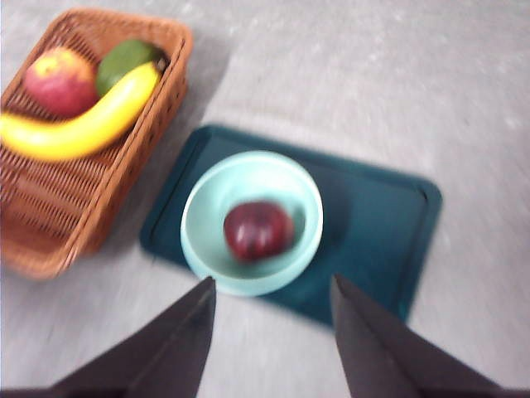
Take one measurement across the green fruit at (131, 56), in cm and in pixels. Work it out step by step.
Physical size ≈ 7.1 cm
Opposite edges: (96, 79), (151, 44)
Size in the image = √((151 - 96)² + (79 - 44)²) = 65 px
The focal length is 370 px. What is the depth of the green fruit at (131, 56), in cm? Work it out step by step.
Distance = focal length · physical size / size in the image = 370 · 7.1 / 65 = 40.4 cm
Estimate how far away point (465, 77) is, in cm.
38.4
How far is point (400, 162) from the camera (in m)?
0.365
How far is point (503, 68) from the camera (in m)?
0.380
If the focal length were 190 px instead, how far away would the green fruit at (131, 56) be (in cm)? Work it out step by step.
Distance = focal length · physical size / size in the image = 190 · 7.1 / 65 = 20.8 cm
